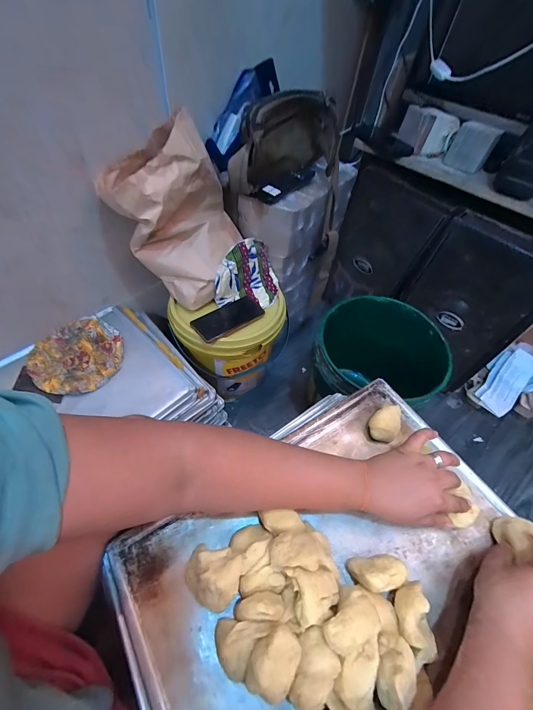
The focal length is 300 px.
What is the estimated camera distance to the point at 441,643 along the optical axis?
1.032ft

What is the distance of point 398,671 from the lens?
0.26 metres

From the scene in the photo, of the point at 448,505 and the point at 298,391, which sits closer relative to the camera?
the point at 448,505

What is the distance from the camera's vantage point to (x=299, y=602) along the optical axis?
28.8 centimetres

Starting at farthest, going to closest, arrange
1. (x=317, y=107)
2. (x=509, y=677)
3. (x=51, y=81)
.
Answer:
(x=317, y=107), (x=51, y=81), (x=509, y=677)

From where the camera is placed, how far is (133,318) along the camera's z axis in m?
0.77

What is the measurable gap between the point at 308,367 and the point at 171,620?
2.559 ft

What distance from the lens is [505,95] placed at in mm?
665

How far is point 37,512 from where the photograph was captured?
0.602ft

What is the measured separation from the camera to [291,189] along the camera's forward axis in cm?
68.5

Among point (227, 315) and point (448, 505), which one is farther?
point (227, 315)

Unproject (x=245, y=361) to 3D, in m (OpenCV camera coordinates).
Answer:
(-0.053, 0.017, 0.747)

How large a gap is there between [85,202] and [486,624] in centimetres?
78.5

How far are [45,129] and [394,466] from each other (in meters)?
0.71

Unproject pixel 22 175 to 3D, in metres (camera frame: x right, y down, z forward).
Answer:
(-0.383, -0.281, 0.468)

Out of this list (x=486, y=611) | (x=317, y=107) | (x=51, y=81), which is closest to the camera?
(x=486, y=611)

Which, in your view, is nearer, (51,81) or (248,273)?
(51,81)

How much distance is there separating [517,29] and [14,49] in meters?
0.93

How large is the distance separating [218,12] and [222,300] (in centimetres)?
47.0

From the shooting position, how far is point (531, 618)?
269 millimetres

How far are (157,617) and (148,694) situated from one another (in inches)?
2.14

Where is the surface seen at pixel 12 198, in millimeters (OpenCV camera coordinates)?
(-416, -255, 487)

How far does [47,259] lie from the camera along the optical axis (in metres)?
0.58
